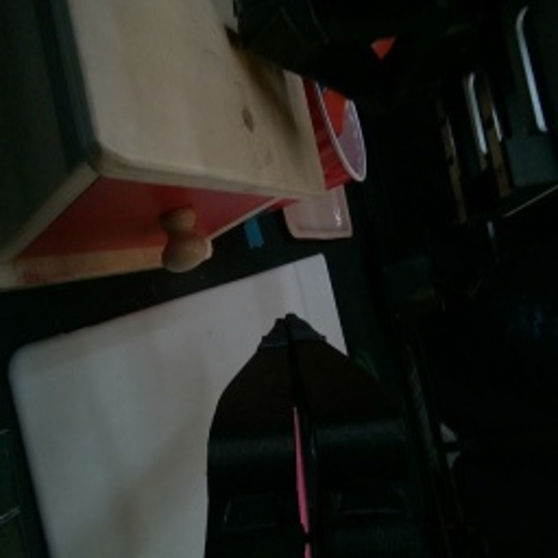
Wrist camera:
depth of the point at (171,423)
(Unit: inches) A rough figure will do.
roughly 8 inches

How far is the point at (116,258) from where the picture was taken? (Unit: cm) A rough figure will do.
roughly 19 centimetres

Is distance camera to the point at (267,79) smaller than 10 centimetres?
nope

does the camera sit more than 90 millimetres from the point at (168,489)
yep

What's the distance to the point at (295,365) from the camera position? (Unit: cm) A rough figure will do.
roughly 11 centimetres

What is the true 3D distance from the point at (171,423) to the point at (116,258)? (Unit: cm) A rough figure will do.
roughly 8 centimetres

